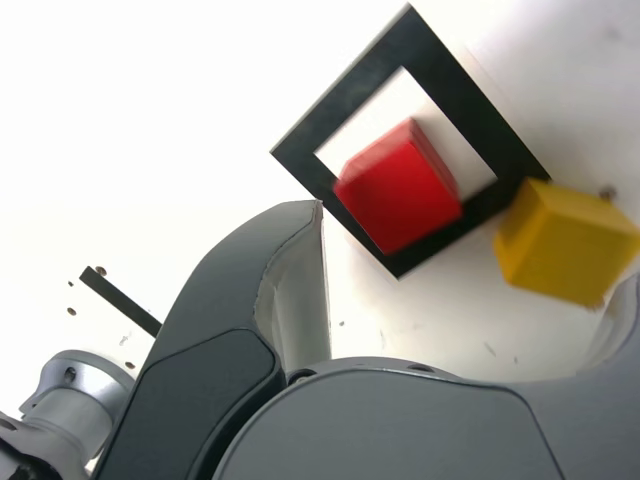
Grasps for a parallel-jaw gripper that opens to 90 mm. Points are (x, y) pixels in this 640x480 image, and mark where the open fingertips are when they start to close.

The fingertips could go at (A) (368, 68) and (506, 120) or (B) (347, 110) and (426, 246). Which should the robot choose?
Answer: B

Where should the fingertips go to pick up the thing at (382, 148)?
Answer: [[361, 106], [433, 238]]

